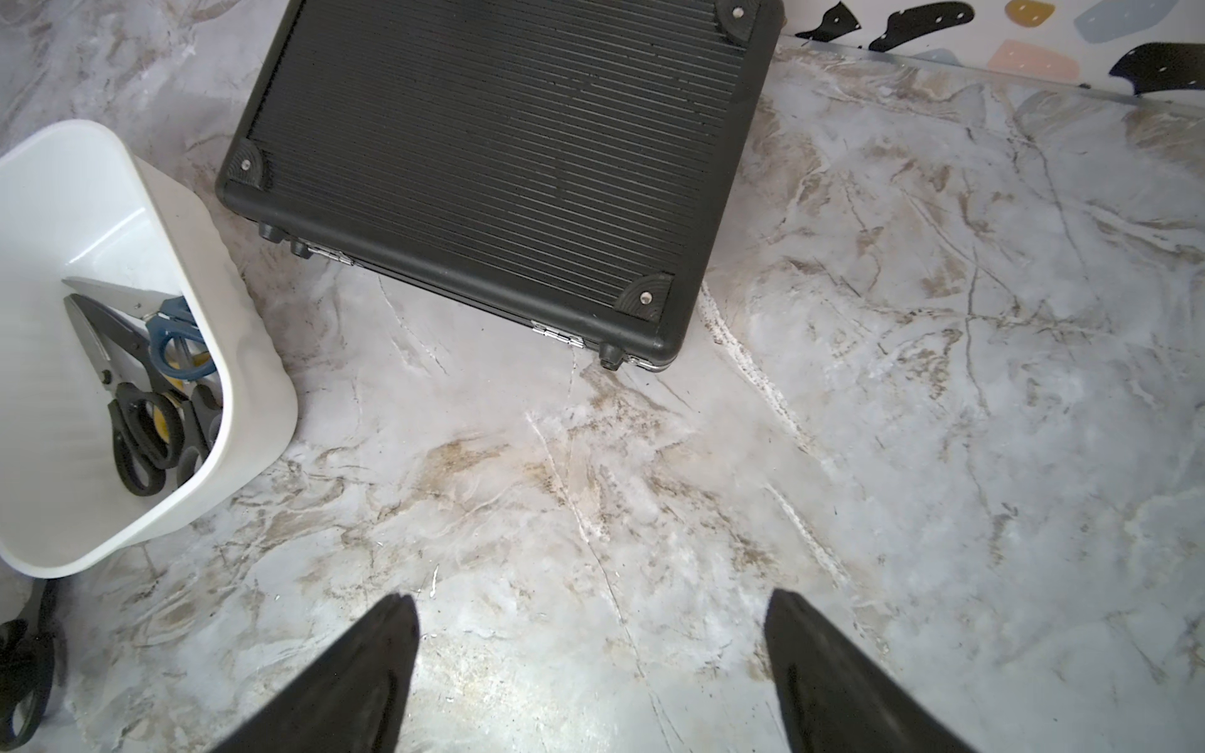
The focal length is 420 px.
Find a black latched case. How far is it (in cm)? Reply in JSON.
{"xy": [496, 150], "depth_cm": 23.9}
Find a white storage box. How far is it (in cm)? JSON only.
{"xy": [98, 218], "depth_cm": 32.3}
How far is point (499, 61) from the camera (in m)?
0.24
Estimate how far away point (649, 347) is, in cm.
22.1
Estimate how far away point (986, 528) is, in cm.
24.8
